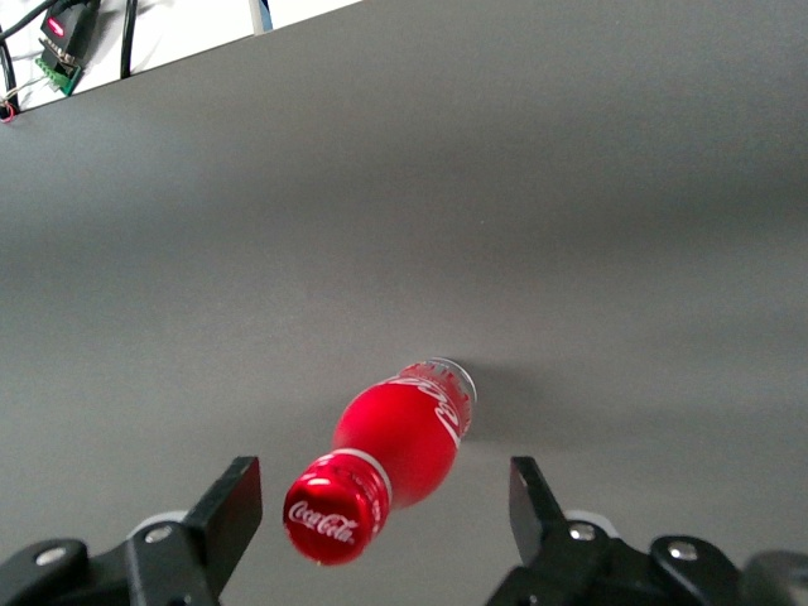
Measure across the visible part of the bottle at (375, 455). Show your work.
True span ≈ 3.8 cm
Edges: (335, 427), (428, 493)
Apparent span = √((428 − 335)² + (493 − 427)²) = 114 px
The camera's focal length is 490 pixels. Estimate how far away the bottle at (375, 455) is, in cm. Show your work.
Depth = focal length × true span / apparent span = 490 × 3.8 / 114 = 16.3 cm
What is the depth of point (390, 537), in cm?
31.2
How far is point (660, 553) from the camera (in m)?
0.090
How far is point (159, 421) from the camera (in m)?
0.345
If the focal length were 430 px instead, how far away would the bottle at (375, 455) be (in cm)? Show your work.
Depth = focal length × true span / apparent span = 430 × 3.8 / 114 = 14.3 cm
